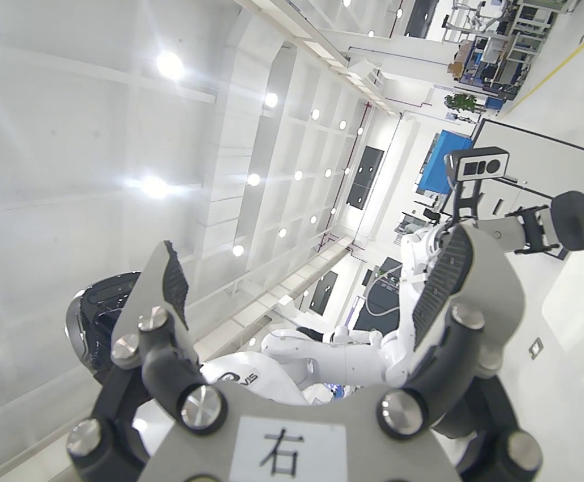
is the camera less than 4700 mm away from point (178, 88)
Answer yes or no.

Yes

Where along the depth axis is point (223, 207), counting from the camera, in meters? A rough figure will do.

Point (223, 207) sits about 4.36 m away.

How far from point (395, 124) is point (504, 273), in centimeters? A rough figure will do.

Estimated: 750 cm.

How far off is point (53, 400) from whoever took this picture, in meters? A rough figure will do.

Around 3.47 m.

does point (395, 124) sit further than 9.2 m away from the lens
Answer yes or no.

No

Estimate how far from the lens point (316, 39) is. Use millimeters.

Estimated at 3903 mm.

